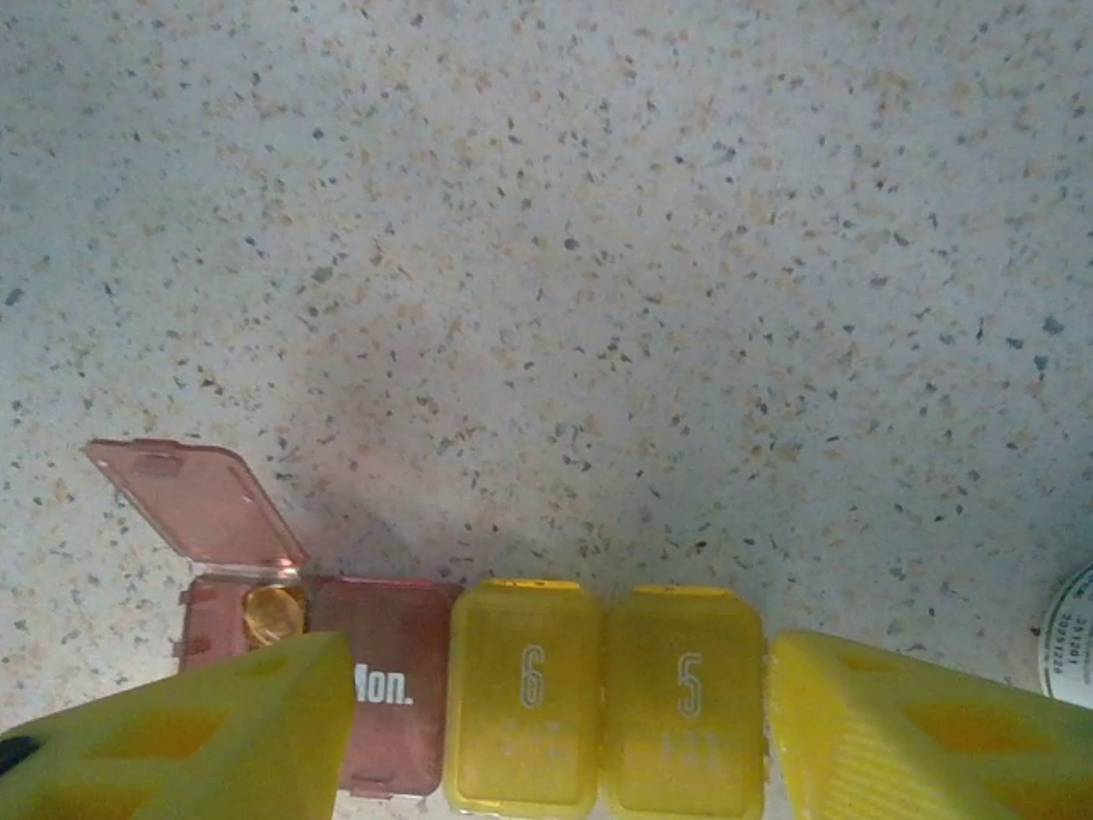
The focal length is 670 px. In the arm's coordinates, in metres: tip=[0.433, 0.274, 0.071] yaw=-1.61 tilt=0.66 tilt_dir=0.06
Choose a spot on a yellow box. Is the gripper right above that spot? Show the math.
Yellow box: pixel (525, 684)
Where the gripper would land: (571, 636)
Error right in the image ≈ -0.009 m
Error up in the image ≈ -0.008 m
Image right, in the arm's axes = (cos(yaw), sin(yaw)) = (cos(-1.61), sin(-1.61)) = (-0.039, -0.999)
Image up, in the arm's axes = (-sin(yaw), cos(yaw)) = (0.999, -0.039)
Move = error right × image right + error up × image up = -0.009 × (-0.039, -0.999) + (-0.008) × (0.999, -0.039) = (-0.008, 0.009) m
Goal = tip + move = (0.433, 0.274) + (-0.008, 0.009) = (0.425, 0.283) m
Distance to move = √((-0.008)² + 0.009²) = 0.012 m
Lined up (within 0.02 m)? 0.012 < 0.02, so yes
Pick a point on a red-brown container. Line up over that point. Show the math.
Red-brown container: pixel (202, 499)
Where the gripper would land: (571, 636)
Error right in the image ≈ -0.065 m
Error up in the image ≈ 0.024 m
Image right, in the arm's axes = (cos(yaw), sin(yaw)) = (cos(-1.61), sin(-1.61)) = (-0.039, -0.999)
Image up, in the arm's axes = (-sin(yaw), cos(yaw)) = (0.999, -0.039)
Move = error right × image right + error up × image up = -0.065 × (-0.039, -0.999) + 0.024 × (0.999, -0.039) = (0.027, 0.064) m
Goal = tip + move = (0.433, 0.274) + (0.027, 0.064) = (0.460, 0.338) m
Distance to move = √(0.027² + 0.064²) = 0.069 m
Already lined up (within 0.02 m)? 0.069 ≥ 0.02, so no
